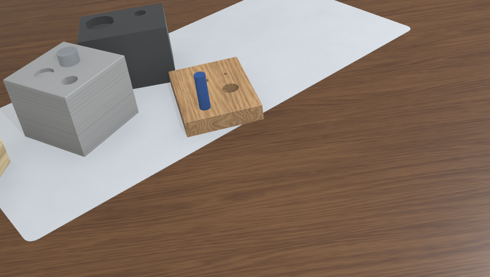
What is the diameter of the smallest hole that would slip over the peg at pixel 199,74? 0.01 m
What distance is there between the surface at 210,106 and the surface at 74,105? 0.13 m
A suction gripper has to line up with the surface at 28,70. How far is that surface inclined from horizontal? 0°
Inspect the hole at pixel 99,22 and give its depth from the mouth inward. 0.01 m
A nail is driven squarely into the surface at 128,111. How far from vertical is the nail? 90°
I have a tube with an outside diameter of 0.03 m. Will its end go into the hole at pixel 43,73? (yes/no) No
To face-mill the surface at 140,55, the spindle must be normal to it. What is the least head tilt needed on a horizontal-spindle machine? 0°
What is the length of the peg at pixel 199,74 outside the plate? 0.04 m
